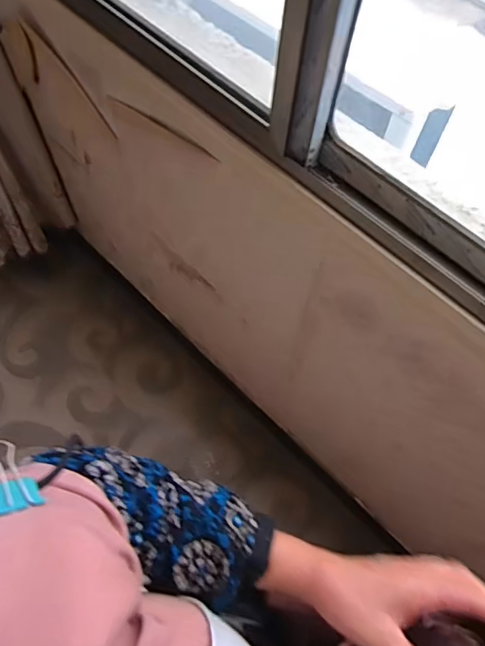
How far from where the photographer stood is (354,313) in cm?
79.0

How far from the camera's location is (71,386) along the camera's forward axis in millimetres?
1521

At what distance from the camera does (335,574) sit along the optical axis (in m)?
0.383

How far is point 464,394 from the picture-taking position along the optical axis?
740 mm

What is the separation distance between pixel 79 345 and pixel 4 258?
0.354m

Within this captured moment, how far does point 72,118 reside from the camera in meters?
1.137

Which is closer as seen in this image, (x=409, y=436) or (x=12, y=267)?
(x=409, y=436)

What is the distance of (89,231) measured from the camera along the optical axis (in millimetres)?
1533

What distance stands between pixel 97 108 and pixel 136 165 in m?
0.132

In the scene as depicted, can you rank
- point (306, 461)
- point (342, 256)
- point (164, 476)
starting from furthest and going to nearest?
1. point (306, 461)
2. point (342, 256)
3. point (164, 476)

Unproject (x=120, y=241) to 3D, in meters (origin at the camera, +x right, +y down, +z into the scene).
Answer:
(-0.350, -0.233, 1.428)

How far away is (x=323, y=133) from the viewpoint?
2.148ft

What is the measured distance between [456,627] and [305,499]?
93.9cm

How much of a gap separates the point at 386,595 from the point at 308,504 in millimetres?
1023

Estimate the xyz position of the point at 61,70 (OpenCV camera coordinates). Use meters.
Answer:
(-0.364, -0.506, 1.023)

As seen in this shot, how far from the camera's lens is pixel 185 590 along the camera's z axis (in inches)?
15.08

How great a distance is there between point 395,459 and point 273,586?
27.36 inches

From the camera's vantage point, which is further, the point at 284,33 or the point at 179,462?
the point at 179,462

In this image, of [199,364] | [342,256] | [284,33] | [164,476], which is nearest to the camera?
[164,476]

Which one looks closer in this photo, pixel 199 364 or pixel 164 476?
pixel 164 476

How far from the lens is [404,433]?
0.917m

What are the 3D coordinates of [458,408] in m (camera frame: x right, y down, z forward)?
(0.337, 0.134, 0.769)

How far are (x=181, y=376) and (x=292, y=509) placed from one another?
523mm
